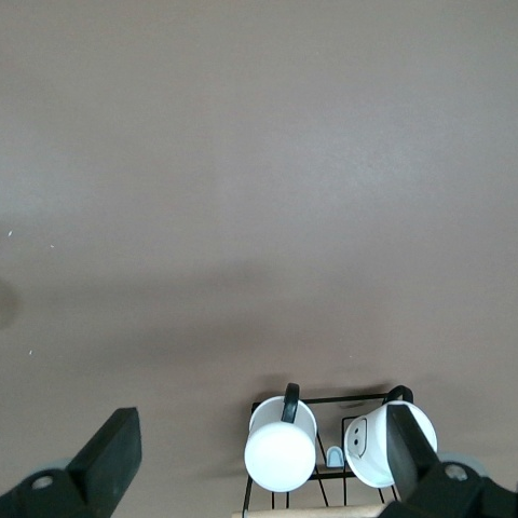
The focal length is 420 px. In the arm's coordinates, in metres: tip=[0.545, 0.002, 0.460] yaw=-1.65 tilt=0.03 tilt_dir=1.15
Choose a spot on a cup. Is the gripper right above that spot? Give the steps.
Cup: pixel (281, 445)
Going straight down, the gripper lands at: (289, 267)
Error right in the image ≈ -0.009 m
Error up in the image ≈ -0.197 m
Image right, in the arm's axes = (cos(yaw), sin(yaw)) = (cos(-1.65), sin(-1.65)) = (-0.079, -0.997)
Image up, in the arm's axes = (-sin(yaw), cos(yaw)) = (0.997, -0.079)
Move = error right × image right + error up × image up = -0.009 × (-0.079, -0.997) + (-0.197) × (0.997, -0.079) = (-0.196, 0.025) m
Target = tip + move = (0.545, 0.002) + (-0.196, 0.025) = (0.349, 0.027) m
Distance to move = √((-0.196)² + 0.025²) = 0.198 m
Lined up (within 0.02 m)? 0.198 ≥ 0.02, so no
